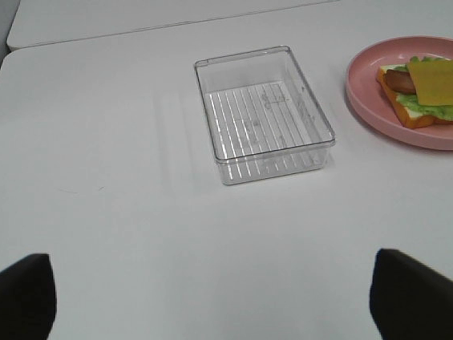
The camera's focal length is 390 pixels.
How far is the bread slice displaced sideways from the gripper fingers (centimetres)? 23.7 cm right
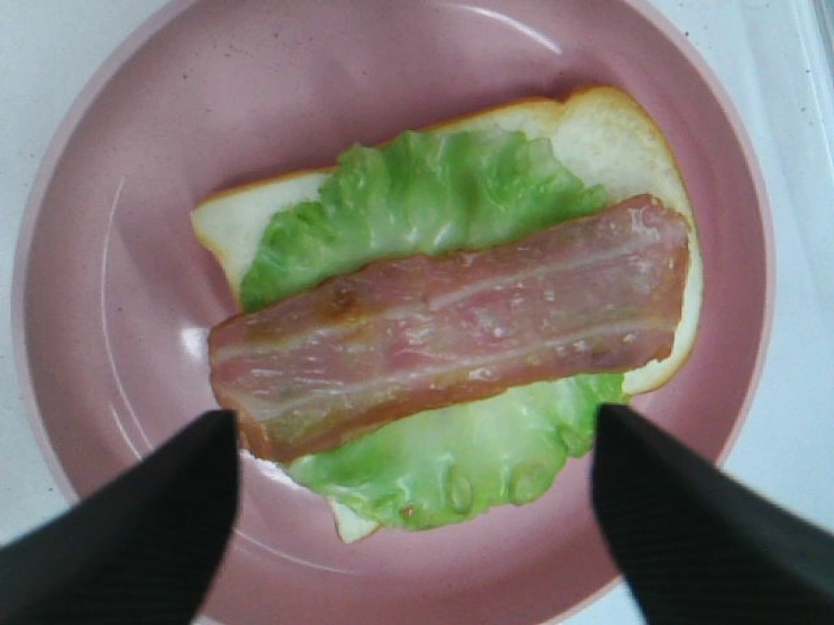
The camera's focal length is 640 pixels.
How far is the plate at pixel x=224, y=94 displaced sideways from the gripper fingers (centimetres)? 5.0 cm left
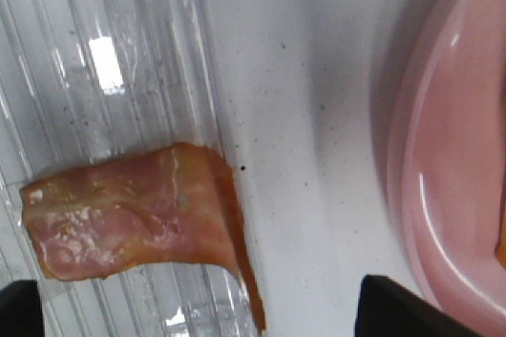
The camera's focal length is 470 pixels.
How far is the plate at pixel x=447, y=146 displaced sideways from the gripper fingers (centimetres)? 9.6 cm right
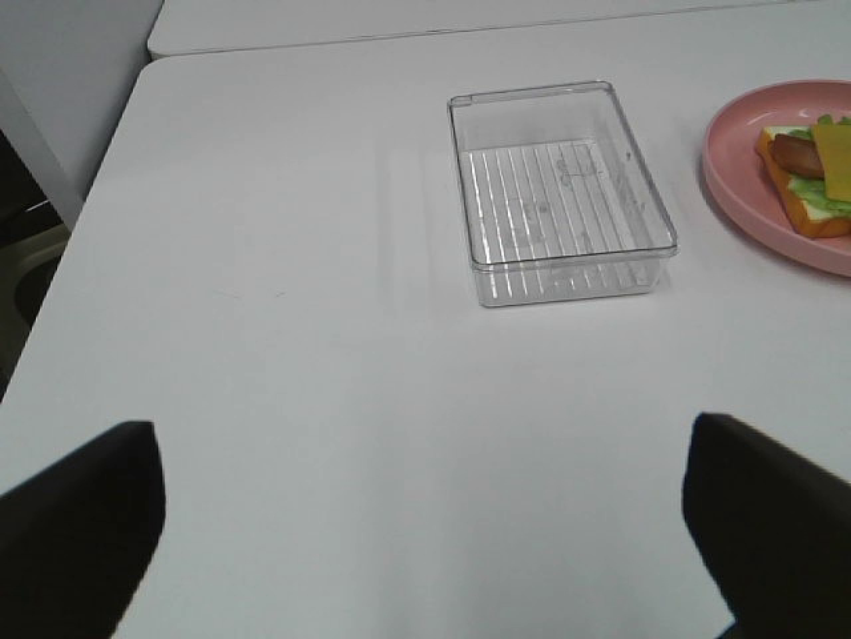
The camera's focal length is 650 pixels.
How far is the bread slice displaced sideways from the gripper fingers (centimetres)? 27.0 cm right
